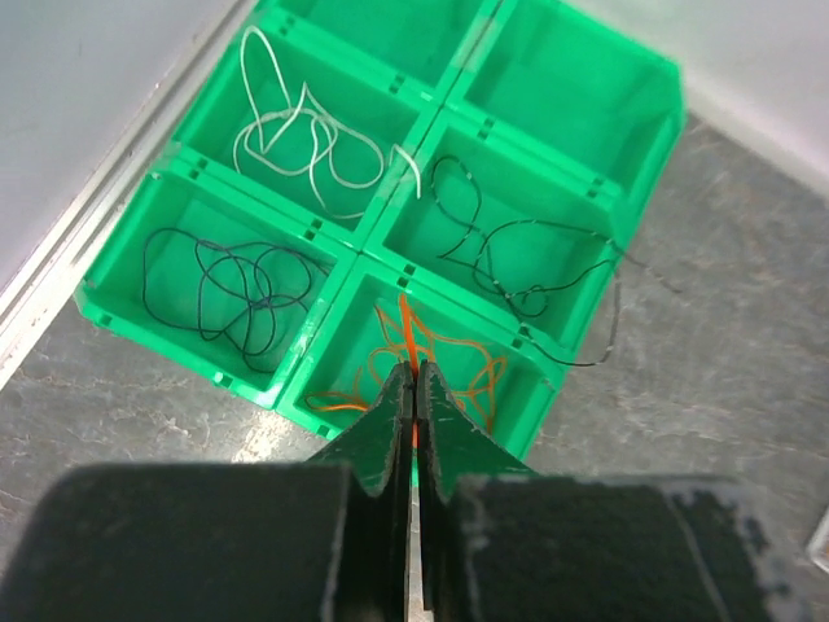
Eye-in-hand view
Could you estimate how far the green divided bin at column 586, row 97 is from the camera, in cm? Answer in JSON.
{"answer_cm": 44.2}

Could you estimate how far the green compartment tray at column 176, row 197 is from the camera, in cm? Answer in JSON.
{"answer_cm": 39.6}

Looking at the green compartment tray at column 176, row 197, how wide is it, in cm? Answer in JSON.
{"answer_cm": 11.8}

